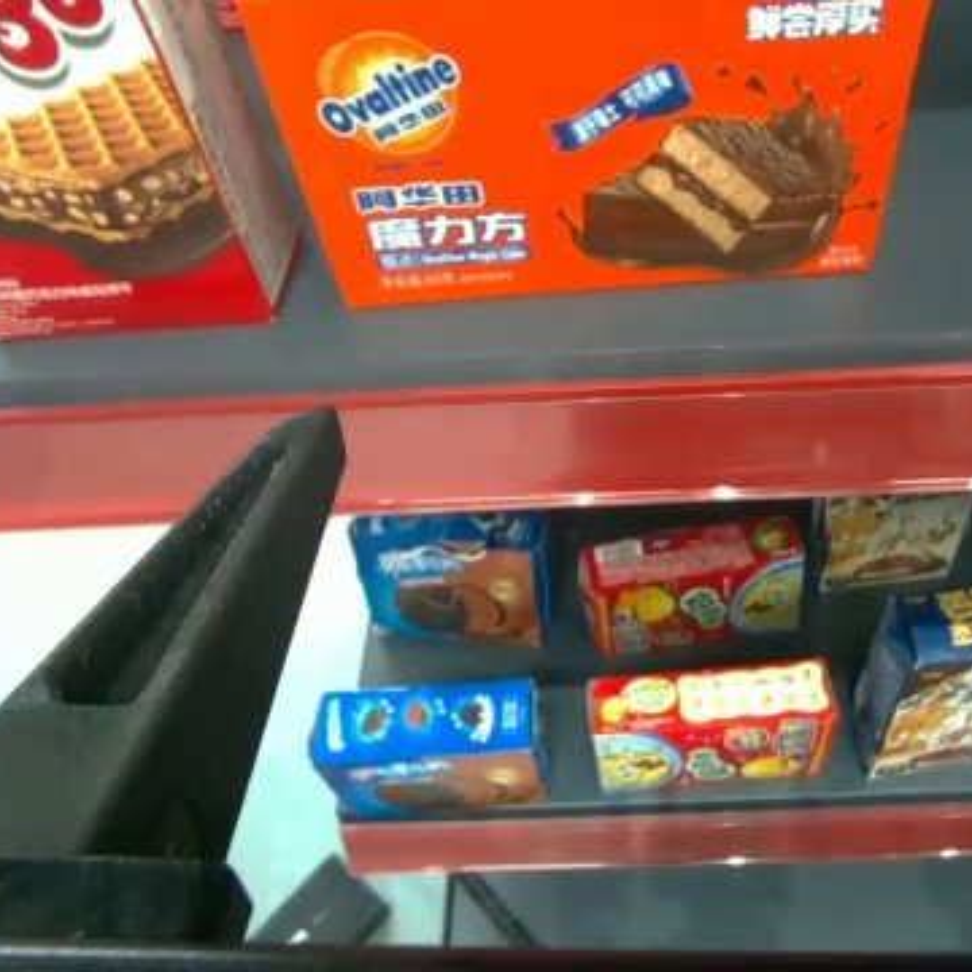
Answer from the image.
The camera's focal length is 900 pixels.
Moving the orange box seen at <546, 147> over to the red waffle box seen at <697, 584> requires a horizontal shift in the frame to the right.
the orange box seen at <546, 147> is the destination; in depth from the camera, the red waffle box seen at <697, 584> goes closer
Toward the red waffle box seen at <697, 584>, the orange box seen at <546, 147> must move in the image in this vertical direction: down.
